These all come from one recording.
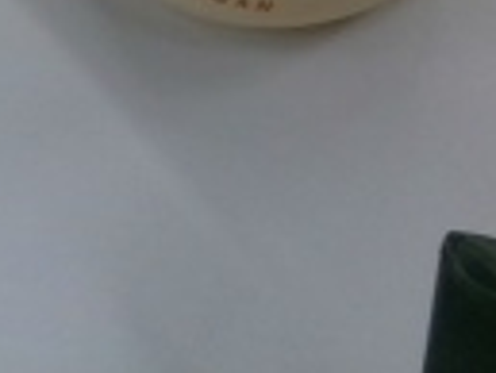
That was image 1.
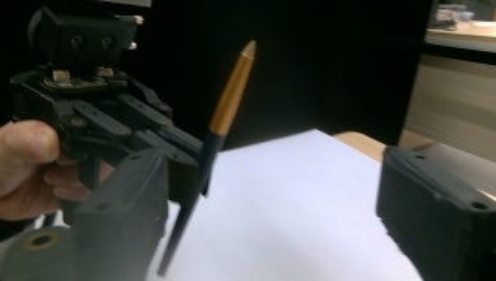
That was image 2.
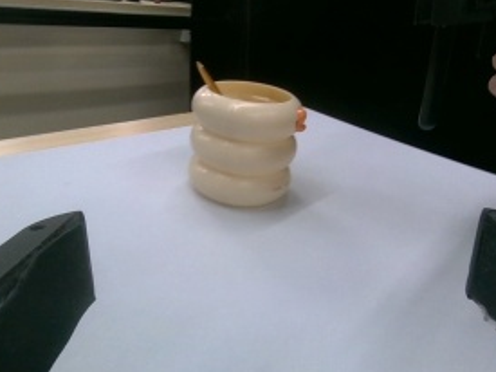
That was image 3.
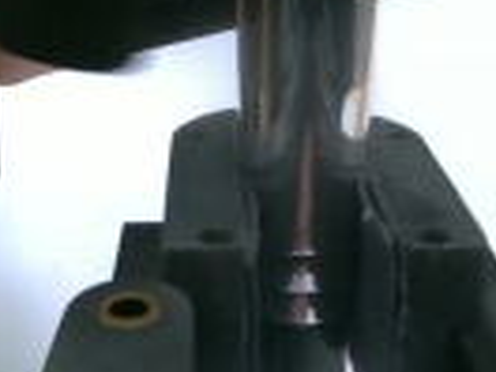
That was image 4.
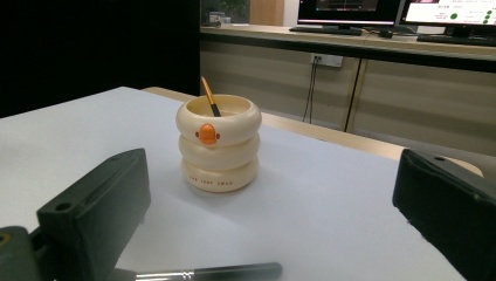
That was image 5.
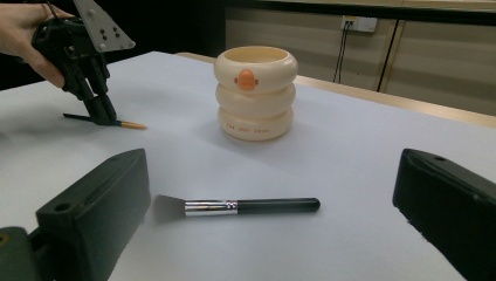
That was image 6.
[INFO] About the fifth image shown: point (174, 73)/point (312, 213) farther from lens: point (174, 73)
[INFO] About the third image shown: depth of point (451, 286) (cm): 30.2
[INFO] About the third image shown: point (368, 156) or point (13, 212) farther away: point (368, 156)
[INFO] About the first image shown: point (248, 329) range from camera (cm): 18.3
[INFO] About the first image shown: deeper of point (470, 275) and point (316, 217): point (316, 217)
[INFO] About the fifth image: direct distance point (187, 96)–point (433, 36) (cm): 141.6
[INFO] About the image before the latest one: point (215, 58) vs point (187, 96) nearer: point (187, 96)
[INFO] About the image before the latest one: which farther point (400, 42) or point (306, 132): point (400, 42)
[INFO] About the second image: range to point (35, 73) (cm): 19.7
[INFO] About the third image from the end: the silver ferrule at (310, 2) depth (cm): 6.9
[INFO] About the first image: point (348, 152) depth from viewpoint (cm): 20.3
